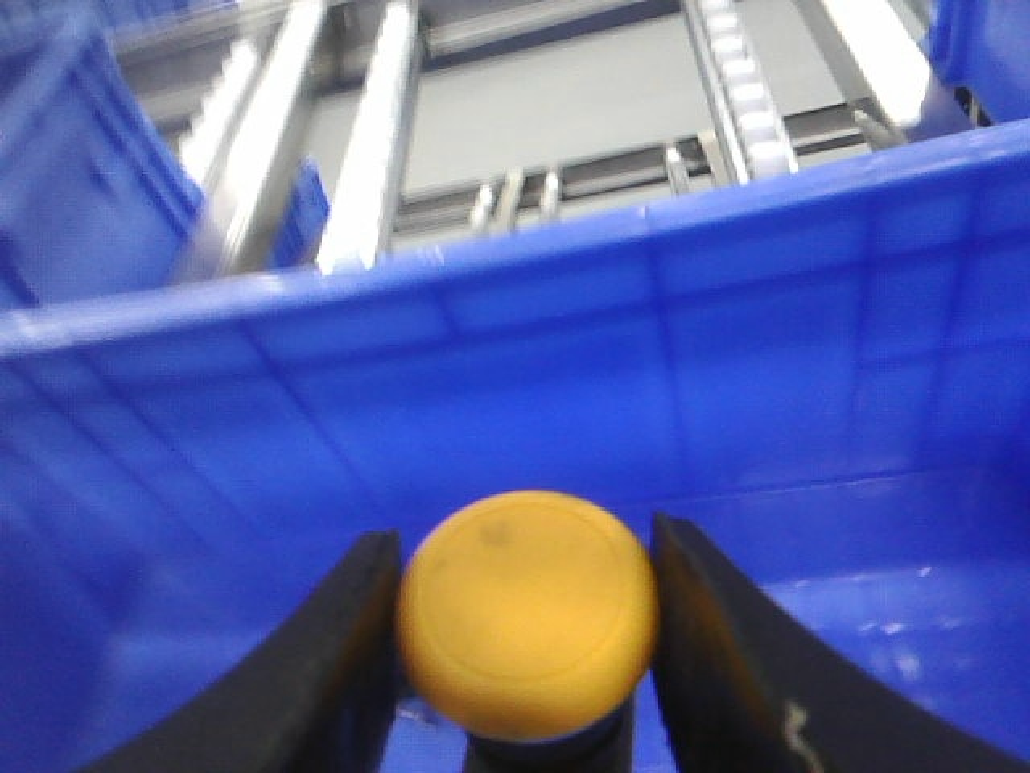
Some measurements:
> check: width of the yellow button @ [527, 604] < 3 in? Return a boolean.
true
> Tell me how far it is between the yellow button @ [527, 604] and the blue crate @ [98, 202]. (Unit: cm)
48.0 cm
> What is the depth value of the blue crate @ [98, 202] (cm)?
48.2 cm
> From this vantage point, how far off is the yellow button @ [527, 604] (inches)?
3.8 in
